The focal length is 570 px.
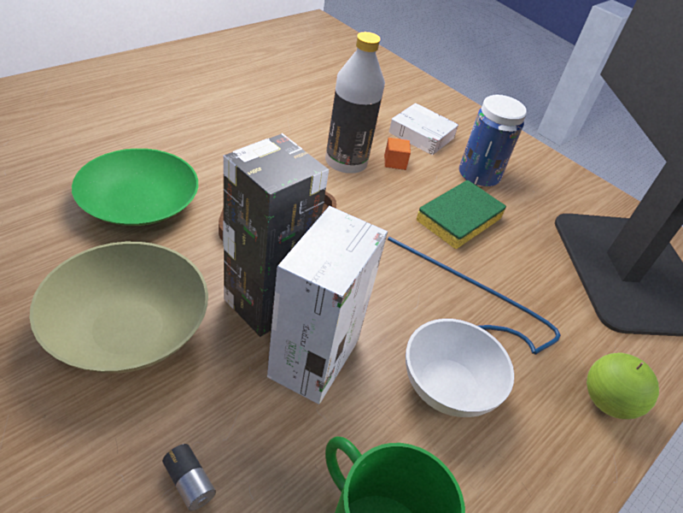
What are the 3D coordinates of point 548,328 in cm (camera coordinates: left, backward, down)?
(-25.3, -69.6, 8.8)

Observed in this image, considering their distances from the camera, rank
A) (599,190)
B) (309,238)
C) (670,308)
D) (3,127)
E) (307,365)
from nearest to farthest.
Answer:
(309,238) → (307,365) → (670,308) → (3,127) → (599,190)

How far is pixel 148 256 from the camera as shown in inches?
25.10

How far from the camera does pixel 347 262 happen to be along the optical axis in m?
0.488

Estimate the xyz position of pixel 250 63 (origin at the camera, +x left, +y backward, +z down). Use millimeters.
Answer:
(169, -1058, -358)

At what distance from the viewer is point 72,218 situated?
712 millimetres

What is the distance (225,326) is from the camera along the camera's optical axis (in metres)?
0.629

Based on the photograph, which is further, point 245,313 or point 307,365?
point 245,313

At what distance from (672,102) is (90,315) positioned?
2.451ft

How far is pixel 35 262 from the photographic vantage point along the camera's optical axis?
2.145 feet

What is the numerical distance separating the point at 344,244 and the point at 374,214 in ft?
1.001

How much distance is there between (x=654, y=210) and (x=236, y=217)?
0.516 metres

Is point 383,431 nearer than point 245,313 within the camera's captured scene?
Yes

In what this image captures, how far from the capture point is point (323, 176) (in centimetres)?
52.3

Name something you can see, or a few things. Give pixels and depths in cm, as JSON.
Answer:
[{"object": "mug", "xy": [393, 480], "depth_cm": 49.1}, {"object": "bowl", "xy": [135, 186], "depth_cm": 76.5}, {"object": "bottle", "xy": [356, 108], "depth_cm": 78.3}]

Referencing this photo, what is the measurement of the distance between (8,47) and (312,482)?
2.673 feet

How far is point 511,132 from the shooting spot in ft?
2.664

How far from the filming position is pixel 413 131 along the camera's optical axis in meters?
0.925
